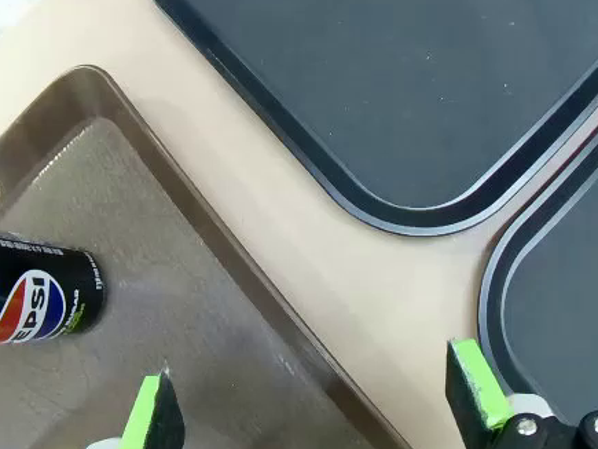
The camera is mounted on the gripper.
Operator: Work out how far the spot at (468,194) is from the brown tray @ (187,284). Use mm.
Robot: approx 150 mm
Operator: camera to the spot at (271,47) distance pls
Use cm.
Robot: About 26.2 cm from the camera.
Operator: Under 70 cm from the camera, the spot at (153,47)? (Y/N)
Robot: Y
